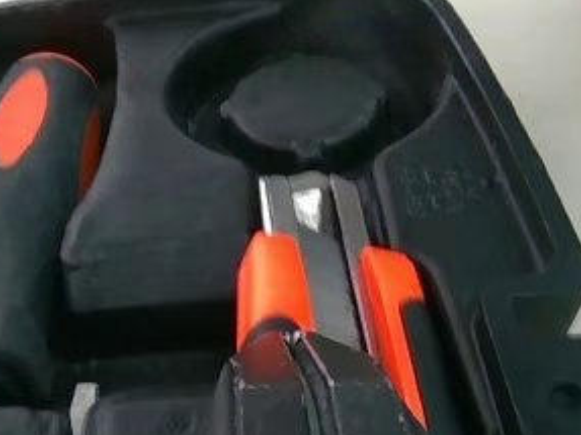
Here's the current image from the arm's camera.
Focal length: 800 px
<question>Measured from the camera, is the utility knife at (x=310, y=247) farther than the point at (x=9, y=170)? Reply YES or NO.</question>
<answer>NO</answer>
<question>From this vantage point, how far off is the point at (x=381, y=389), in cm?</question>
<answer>8.1 centimetres</answer>
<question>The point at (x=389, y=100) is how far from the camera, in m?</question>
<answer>0.180 metres</answer>
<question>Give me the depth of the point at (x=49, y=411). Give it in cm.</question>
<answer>12.1 centimetres</answer>
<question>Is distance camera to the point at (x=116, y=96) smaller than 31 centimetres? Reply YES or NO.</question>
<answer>YES</answer>
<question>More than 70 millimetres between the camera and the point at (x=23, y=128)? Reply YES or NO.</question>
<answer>YES</answer>
